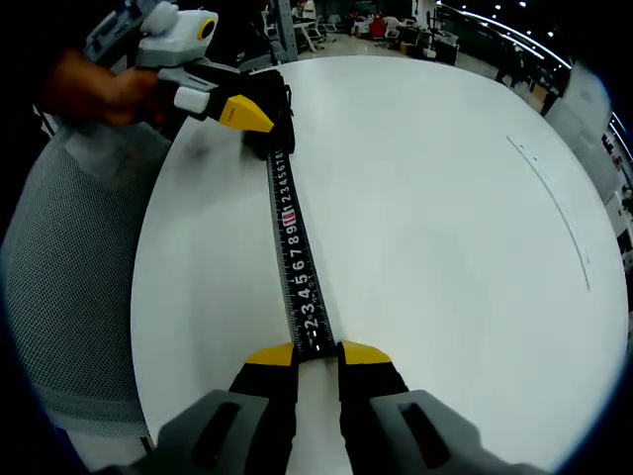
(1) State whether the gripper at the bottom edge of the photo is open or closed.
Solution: Slightly open
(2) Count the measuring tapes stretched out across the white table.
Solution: One
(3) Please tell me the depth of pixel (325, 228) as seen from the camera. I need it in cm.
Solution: 16.5
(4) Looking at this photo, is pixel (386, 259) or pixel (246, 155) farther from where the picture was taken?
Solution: pixel (246, 155)
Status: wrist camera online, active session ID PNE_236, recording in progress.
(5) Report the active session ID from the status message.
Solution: PNE_236
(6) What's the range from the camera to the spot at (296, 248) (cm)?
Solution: 14.8
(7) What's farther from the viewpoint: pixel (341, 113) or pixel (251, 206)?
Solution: pixel (341, 113)
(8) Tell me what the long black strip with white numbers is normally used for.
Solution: It is normally used for measuring lengths.
